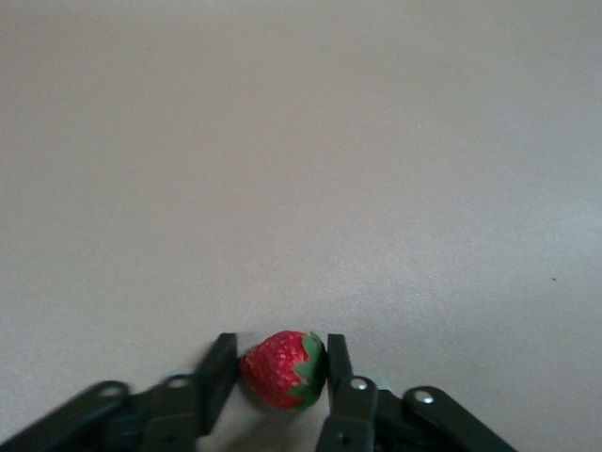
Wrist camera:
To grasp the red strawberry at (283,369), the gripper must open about 3.1 cm.
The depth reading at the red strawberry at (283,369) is 13.5 cm.
